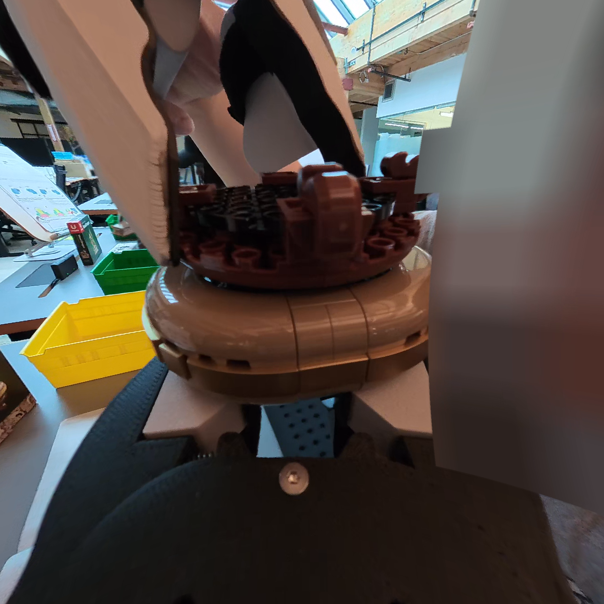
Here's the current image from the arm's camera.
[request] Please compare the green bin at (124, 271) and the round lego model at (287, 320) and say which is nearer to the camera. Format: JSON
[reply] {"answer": "round lego model"}
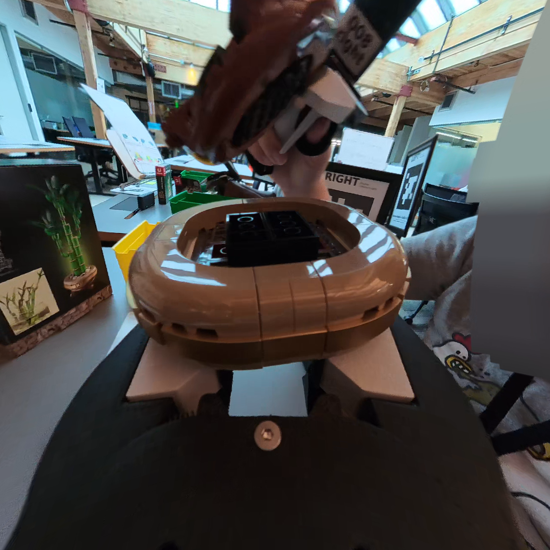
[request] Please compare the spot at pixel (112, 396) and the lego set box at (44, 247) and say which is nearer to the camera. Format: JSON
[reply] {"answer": "spot at pixel (112, 396)"}
